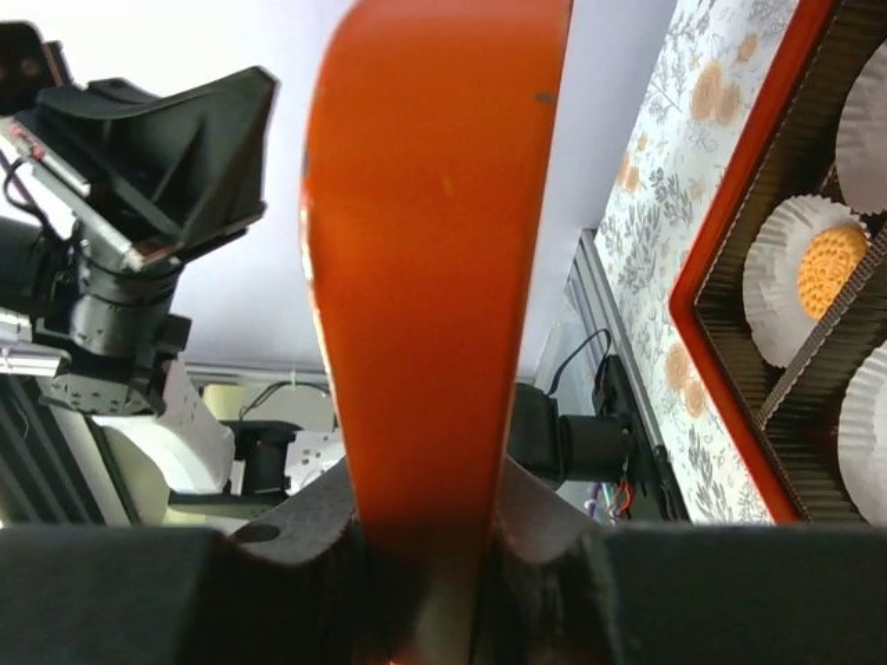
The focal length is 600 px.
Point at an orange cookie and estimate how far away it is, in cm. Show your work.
Pixel: (836, 248)
Opposite edges: (801, 301), (852, 226)
Size in pixels = sqrt((852 - 801)^2 + (301 - 226)^2) = 91 px
Real size ≈ 4.6 cm
Depth = focal length * real size / size in pixels = 600 * 4.6 / 91 = 30.3 cm
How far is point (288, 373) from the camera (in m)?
0.93
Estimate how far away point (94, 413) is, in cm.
41.9
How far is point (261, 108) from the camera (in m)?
0.25
